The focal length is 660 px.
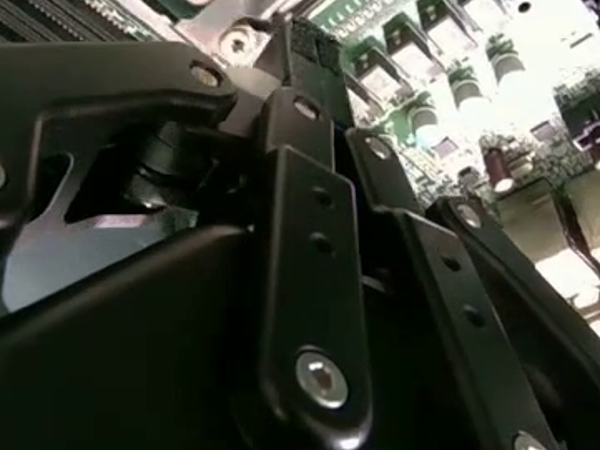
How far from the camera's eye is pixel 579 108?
189mm

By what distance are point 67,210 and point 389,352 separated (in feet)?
0.178

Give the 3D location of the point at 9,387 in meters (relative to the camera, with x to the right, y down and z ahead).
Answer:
(-0.027, 0.015, 0.059)

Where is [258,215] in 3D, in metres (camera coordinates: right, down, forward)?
(-0.006, -0.001, 0.096)

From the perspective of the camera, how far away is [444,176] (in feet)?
0.698

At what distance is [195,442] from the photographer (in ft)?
0.213

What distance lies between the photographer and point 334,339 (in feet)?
0.252

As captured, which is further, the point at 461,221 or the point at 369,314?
the point at 461,221

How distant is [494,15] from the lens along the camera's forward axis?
161mm

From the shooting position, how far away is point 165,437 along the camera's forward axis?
0.209ft

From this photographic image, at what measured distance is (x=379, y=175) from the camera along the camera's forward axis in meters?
0.127

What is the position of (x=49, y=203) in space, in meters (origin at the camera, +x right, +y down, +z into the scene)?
(-0.037, -0.003, 0.096)

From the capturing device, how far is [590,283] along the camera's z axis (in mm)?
206

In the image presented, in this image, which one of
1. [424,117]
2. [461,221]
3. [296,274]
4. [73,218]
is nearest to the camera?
[296,274]

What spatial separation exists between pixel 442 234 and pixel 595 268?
0.374ft

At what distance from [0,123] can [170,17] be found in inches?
3.59

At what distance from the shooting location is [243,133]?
0.120 m

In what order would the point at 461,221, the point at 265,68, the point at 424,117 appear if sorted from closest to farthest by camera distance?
the point at 461,221 → the point at 265,68 → the point at 424,117

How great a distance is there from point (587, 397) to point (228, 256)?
0.196 feet

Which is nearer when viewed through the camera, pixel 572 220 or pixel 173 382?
pixel 173 382

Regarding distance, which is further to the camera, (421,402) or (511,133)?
(511,133)

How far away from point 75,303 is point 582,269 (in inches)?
6.66
